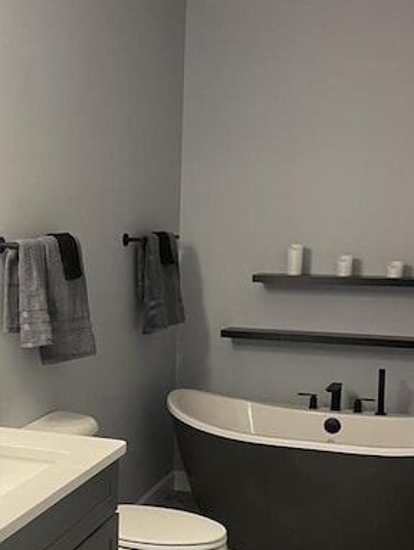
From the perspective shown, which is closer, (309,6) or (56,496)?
(56,496)

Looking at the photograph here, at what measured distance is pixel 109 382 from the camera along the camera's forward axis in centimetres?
406

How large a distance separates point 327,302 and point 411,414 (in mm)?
685

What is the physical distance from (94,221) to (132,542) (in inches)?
53.9

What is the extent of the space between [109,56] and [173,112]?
0.89 metres

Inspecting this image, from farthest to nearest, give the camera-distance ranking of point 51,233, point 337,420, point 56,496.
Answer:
point 337,420, point 51,233, point 56,496

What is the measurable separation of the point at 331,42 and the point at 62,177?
6.05ft

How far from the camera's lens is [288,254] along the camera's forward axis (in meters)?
4.85

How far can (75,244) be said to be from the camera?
10.7 ft

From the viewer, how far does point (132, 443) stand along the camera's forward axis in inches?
173

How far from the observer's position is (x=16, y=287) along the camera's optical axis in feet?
9.96

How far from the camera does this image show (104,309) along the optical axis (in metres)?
3.96

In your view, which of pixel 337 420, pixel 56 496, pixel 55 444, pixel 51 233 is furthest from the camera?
pixel 337 420

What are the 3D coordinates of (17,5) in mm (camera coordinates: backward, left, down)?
(-3102, 596, -841)

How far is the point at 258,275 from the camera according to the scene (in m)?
4.86

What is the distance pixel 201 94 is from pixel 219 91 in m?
0.09

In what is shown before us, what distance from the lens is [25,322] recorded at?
300 centimetres

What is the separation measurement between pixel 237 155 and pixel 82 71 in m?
1.42

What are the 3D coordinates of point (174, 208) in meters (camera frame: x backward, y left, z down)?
(-4.90, 0.17, -0.33)

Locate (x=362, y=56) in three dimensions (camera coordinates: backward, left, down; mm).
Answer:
(-4744, -721, -1009)

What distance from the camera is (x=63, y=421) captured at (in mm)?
3292

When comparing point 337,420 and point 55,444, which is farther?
point 337,420

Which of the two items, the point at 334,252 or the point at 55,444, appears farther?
the point at 334,252
